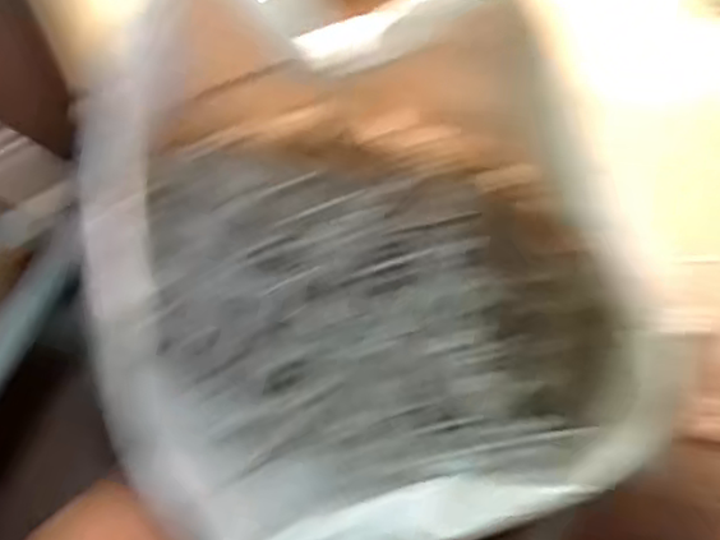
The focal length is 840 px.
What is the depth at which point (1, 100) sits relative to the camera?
1.082m

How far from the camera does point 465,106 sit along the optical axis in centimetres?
124.7

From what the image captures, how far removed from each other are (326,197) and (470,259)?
0.199m

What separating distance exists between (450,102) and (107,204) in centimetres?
63.8

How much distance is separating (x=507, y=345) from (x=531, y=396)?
0.065 m

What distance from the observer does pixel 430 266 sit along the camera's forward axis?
3.365 ft

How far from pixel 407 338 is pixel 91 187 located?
379mm

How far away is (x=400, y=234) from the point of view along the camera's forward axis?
3.532ft

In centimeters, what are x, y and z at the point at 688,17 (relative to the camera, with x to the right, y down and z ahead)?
(65.7, -50.9, 168.3)

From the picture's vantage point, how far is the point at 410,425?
3.051 ft

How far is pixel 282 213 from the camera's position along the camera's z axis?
1042 mm

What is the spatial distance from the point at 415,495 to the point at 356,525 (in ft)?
0.209

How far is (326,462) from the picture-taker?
914mm

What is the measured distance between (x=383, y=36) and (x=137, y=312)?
1.252 feet

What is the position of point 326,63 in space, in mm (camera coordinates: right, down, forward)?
(-36, -218, 876)

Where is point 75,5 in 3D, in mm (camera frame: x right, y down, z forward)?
(-427, -398, 1245)

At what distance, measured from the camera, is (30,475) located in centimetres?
104.2

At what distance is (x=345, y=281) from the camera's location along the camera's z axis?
1003mm
